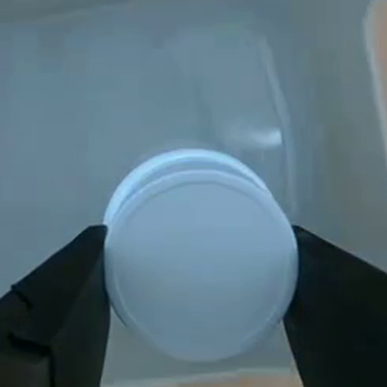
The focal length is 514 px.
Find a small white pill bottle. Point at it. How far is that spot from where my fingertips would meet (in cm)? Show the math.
Where the fingertips would meet: at (192, 246), depth ≈ 10.9 cm
Small white pill bottle: at (198, 274), depth ≈ 9.3 cm
Ahead = object depth - fingertip depth = 9.3 - 10.9 = -1.6 cm
Right of the fingertips ≈ 0.0 cm
Down from the fingertips ≈ 0.2 cm
Distance = sqrt(ahead^2 + right^2 + down^2) = sqrt((-1.6)^2 + 0.0^2 + 0.2^2) = 1.6 cm
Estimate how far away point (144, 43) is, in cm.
20.3
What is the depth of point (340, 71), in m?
0.170
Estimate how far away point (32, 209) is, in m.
0.204
